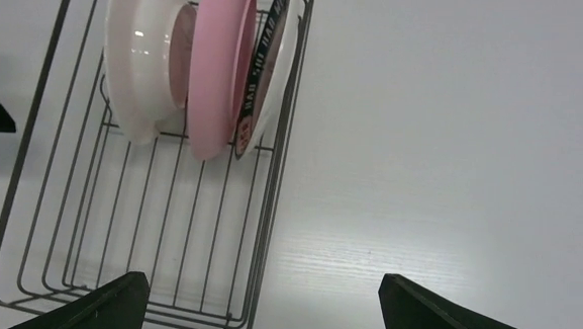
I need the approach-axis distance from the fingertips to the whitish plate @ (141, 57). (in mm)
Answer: approximately 238 mm
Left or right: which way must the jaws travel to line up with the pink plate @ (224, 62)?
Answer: left
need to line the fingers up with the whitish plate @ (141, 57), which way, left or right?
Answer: left
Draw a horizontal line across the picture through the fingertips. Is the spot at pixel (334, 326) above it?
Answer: no
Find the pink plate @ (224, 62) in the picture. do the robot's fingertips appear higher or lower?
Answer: lower
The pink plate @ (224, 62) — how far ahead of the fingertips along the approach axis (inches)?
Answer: approximately 8.0 in
